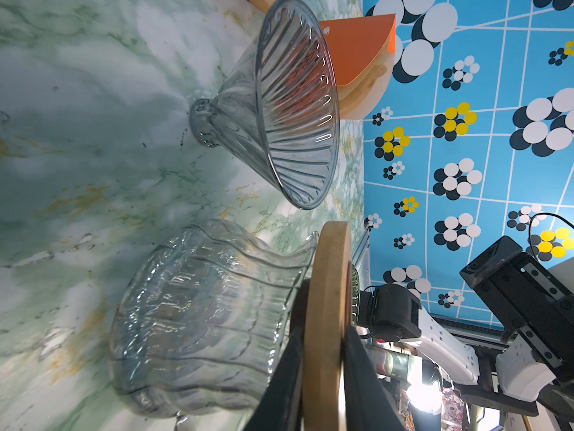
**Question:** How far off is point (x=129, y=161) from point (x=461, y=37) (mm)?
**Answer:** The real-world distance between point (x=461, y=37) and point (x=129, y=161) is approximately 709mm.

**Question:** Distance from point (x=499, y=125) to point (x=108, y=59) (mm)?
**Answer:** A straight line from point (x=108, y=59) to point (x=499, y=125) would be 722mm long.

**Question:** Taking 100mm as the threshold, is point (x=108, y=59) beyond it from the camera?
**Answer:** yep

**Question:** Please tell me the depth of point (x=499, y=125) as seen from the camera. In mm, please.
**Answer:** Along the camera's viewing axis, point (x=499, y=125) is 503mm out.

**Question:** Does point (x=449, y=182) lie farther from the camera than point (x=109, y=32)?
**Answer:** yep

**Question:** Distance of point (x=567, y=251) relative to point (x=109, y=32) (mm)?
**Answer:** Straight-line distance, point (x=109, y=32) to point (x=567, y=251): 885mm.

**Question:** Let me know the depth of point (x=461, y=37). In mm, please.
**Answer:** From the lens, point (x=461, y=37) is about 493mm away.

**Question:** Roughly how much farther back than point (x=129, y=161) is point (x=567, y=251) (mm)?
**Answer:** Point (x=567, y=251) is more remote from the camera than point (x=129, y=161) by 360mm.

